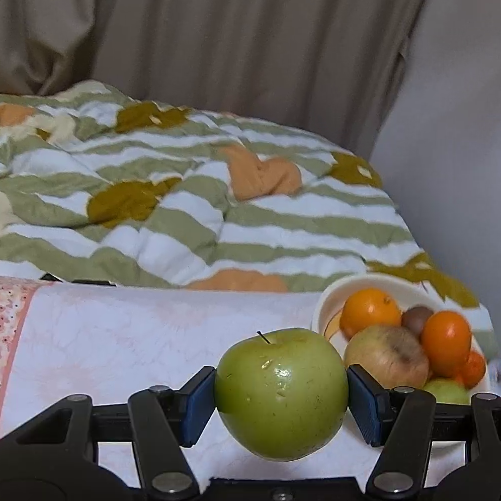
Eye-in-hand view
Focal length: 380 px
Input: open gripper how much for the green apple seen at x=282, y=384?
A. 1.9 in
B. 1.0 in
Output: A.
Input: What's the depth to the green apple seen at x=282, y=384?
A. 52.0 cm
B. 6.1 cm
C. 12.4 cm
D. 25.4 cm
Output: C.
